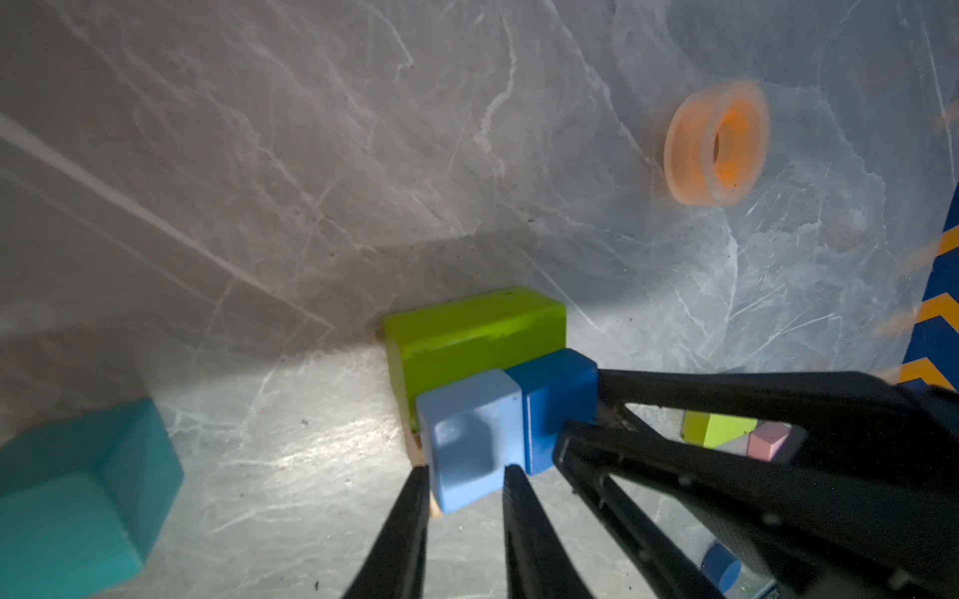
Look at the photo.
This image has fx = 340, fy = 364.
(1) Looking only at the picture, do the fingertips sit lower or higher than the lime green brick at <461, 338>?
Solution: In the picture, the fingertips appear lower than the lime green brick at <461, 338>.
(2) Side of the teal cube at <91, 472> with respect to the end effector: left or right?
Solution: Measured against the claw, the teal cube at <91, 472> lies left.
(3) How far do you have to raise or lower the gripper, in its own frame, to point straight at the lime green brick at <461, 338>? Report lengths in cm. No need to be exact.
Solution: In the gripper's own frame, the vertical correction needed to align with the lime green brick at <461, 338> is 3 cm up.
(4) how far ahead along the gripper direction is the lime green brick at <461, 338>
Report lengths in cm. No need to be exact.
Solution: The approach-axis offset between the TCP and the lime green brick at <461, 338> is 3 cm.
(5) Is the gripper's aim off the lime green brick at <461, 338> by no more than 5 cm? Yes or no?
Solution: yes
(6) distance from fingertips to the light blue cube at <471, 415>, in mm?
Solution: The Euclidean distance from the gripper fingertips to the light blue cube at <471, 415> is 20 mm.
